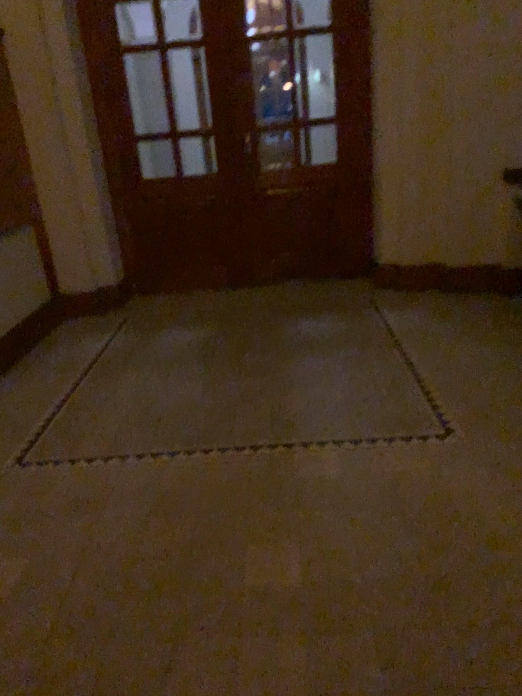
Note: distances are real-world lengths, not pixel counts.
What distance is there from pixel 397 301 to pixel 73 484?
3021 millimetres

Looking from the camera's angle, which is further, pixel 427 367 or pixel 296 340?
pixel 296 340

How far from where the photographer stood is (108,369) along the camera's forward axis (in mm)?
3859

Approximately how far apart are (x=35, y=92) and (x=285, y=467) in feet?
11.9

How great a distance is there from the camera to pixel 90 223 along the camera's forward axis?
4938mm

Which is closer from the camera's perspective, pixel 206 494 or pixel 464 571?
pixel 464 571

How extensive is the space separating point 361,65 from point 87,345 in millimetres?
3141

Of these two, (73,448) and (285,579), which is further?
(73,448)

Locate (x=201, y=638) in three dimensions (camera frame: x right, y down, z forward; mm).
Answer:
(-177, 901, 1737)

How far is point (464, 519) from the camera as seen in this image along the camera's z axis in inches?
84.3

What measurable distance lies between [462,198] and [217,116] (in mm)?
2169

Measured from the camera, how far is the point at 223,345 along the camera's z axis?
13.4 ft

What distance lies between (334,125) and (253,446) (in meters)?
3.30

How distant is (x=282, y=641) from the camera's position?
5.60ft

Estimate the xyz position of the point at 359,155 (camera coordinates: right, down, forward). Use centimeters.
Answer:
(86, -161, 499)

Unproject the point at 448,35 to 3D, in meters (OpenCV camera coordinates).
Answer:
(1.37, -2.21, 4.18)

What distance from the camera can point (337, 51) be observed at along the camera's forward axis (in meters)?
4.73

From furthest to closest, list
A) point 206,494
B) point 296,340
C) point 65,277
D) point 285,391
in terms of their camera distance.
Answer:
point 65,277
point 296,340
point 285,391
point 206,494

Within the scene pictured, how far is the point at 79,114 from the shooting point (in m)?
4.71

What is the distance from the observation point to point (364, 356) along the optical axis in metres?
3.69

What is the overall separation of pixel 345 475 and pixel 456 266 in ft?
9.31

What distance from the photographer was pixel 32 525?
2.34 meters

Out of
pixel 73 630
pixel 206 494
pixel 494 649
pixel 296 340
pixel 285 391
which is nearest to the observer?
pixel 494 649
